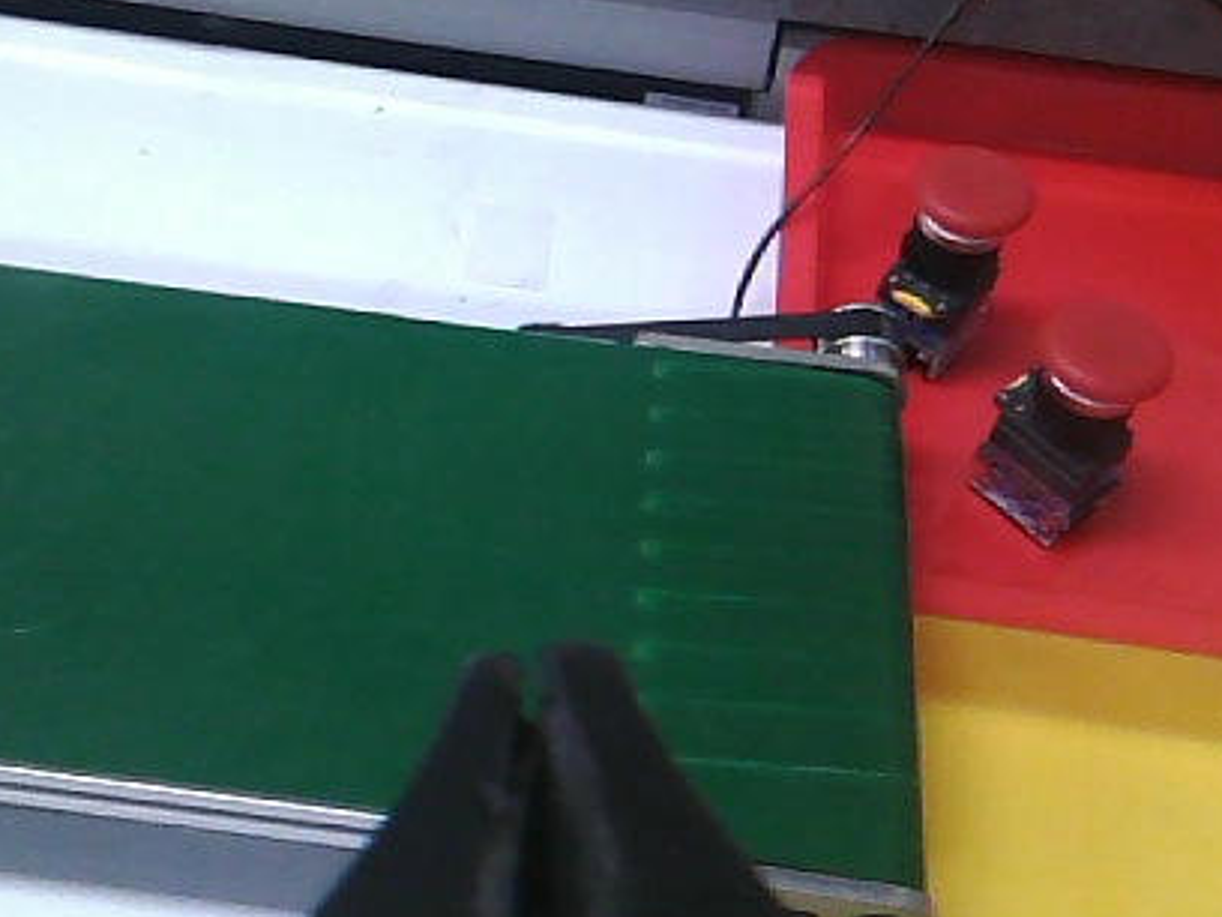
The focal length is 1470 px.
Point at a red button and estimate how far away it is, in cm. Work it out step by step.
Position in the image: (1103, 352)
Edge pixels: (1059, 309), (1148, 398)
Apparent size = √((1148 − 1059)² + (398 − 309)²) = 126 px
True size ≈ 3.6 cm
Distance from the camera = focal length × true size ÷ apparent size = 1470 × 3.6 ÷ 126 = 42.0 cm
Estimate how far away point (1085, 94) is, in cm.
56.0
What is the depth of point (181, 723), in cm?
34.8
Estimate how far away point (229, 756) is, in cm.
34.3
